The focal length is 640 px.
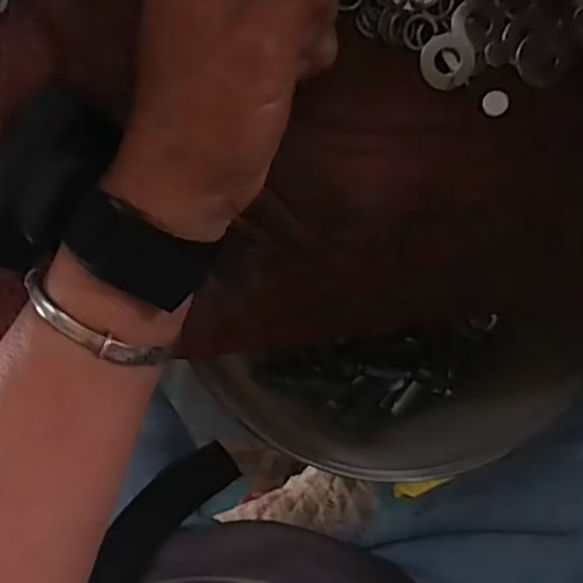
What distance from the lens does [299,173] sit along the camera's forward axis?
0.260m

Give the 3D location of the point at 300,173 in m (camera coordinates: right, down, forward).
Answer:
(0.004, -0.048, 0.260)

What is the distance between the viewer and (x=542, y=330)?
1.556 ft

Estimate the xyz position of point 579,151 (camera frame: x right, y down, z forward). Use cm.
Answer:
(11.5, -5.6, 25.9)

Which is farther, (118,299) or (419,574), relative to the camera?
(419,574)

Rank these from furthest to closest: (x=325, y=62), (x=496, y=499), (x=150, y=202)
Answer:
(x=496, y=499) > (x=325, y=62) > (x=150, y=202)

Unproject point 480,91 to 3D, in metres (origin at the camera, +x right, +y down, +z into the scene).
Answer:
(0.076, -0.081, 0.260)

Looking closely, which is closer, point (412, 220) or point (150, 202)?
point (150, 202)

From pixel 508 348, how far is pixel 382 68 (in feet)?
1.044

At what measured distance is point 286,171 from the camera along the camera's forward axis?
261 millimetres

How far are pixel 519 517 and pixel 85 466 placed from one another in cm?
25.8

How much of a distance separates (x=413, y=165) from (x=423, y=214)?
21 millimetres

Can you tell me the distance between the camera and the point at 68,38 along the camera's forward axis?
0.247 metres

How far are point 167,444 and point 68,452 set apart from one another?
18.9 centimetres

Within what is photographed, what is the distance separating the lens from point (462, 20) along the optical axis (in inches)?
10.09

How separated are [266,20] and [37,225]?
0.104m

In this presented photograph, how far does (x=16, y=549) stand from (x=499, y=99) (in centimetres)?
25.1

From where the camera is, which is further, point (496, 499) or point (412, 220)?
point (496, 499)

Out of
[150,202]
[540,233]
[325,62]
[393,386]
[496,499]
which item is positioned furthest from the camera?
[393,386]

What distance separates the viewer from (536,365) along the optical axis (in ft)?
1.571

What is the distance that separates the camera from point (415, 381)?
0.519 meters

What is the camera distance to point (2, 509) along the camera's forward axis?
21.9 cm

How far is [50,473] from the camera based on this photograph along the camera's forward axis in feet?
0.733
